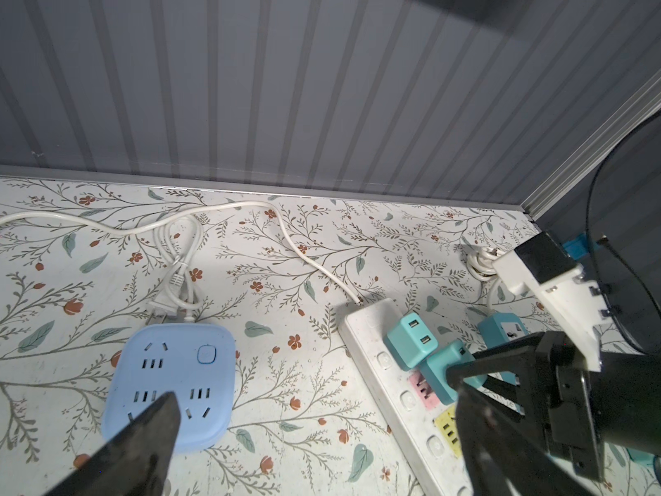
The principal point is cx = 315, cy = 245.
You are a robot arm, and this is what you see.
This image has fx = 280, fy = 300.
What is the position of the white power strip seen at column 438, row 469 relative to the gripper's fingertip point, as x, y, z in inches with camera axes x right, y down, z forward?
[4.4, 5.5, 6.4]
